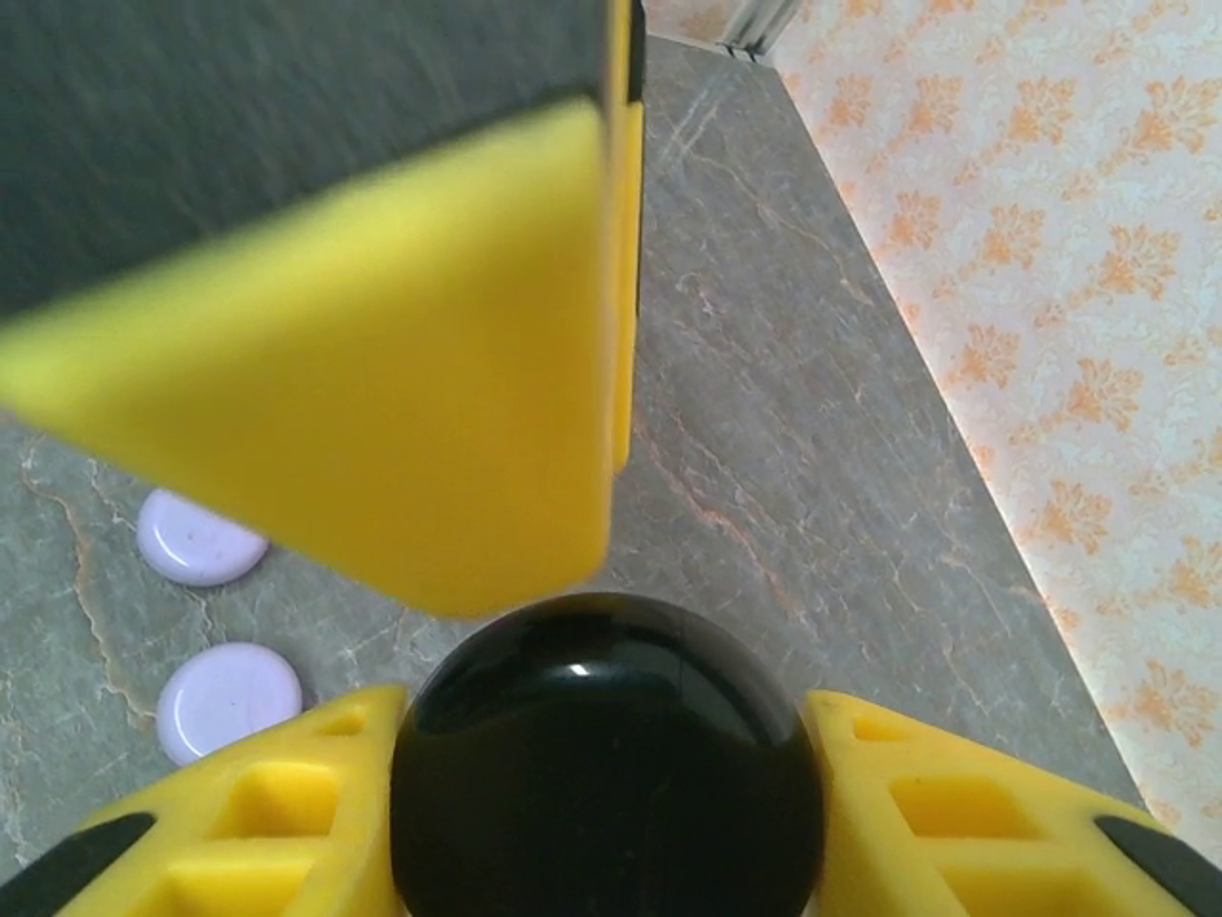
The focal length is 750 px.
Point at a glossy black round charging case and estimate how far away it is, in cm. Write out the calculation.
Pixel: (602, 784)
Opposite edges: (394, 754), (816, 754)
Size in pixels = 816 - 394 = 422 px
Real size ≈ 4.4 cm
Distance = focal length · real size / size in pixels = 750 · 4.4 / 422 = 7.8 cm
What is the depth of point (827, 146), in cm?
73.3
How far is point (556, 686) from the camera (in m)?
0.075
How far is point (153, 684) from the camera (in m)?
0.285
